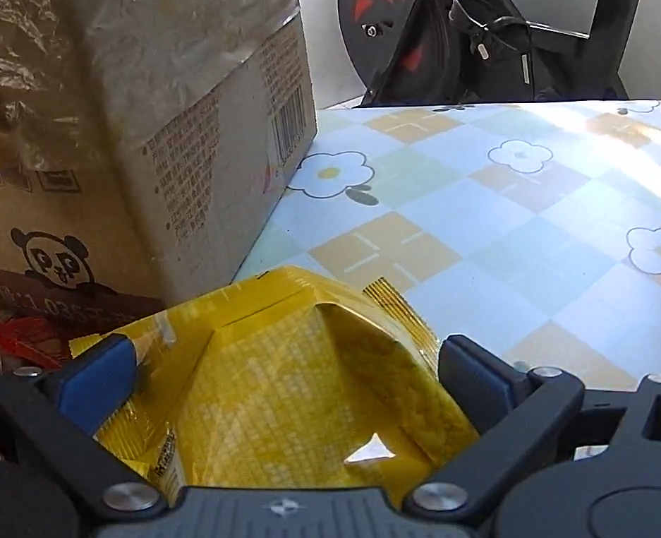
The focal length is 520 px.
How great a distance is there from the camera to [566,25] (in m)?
1.033

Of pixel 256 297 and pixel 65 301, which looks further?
pixel 65 301

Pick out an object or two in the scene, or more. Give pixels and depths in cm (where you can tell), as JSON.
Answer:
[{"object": "exercise bike", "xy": [464, 33]}, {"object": "box", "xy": [62, 33], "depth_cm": 13.0}, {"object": "flowered tablecloth", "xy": [570, 210], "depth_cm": 26.7}, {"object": "yellow snack bag", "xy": [288, 386], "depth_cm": 11.7}]

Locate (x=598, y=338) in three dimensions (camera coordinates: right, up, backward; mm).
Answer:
(112, -31, -199)

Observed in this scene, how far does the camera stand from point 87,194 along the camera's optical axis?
171 mm

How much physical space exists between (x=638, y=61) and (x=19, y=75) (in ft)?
3.706

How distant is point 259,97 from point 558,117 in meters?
0.229

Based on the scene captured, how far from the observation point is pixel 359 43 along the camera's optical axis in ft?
4.220

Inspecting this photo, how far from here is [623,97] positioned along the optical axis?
787 mm

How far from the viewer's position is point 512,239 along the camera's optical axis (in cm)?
25.6

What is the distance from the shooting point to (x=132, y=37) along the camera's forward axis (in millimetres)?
152

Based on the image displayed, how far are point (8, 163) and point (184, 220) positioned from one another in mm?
74

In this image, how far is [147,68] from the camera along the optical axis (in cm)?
16.3

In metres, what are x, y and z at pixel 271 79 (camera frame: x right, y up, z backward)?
(-0.030, 0.101, -0.268)

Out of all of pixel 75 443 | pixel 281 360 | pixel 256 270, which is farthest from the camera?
pixel 256 270

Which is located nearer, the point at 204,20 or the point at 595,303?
the point at 204,20

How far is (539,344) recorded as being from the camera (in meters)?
0.204

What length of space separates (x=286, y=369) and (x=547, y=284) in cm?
15.5
